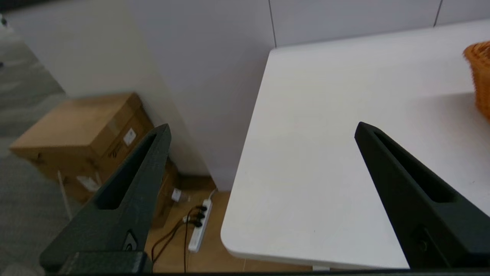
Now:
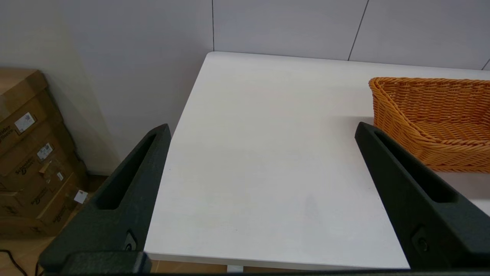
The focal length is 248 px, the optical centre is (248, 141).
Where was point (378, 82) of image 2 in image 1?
[477, 50]
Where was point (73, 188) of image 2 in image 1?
[169, 187]
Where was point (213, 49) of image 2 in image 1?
[275, 45]
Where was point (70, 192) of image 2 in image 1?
[167, 192]
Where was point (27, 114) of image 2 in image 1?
[130, 130]
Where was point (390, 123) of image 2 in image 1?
out of view
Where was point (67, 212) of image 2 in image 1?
[167, 208]
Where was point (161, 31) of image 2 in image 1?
[225, 38]
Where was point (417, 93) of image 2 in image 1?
out of view
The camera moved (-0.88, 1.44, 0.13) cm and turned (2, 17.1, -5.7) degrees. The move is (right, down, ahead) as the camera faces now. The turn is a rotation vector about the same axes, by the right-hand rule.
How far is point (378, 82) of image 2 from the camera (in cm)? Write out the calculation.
Same point in image 1: (477, 50)
Lens distortion: small
With the camera's turn undone = (477, 50) rotated by (-2, -17.1, 5.7) degrees = (371, 91)
Shift in y = 91 - 82 = 9 px, too small to triangulate
Depth ≈ 44.0 cm
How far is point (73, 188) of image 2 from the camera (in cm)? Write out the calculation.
Same point in image 1: (169, 187)
Lens distortion: small
With the camera's turn undone = (169, 187) rotated by (-2, -17.1, 5.7) degrees = (69, 191)
Shift in x = 69 - 73 = -4 px, too small to triangulate
Depth ≈ 108.6 cm
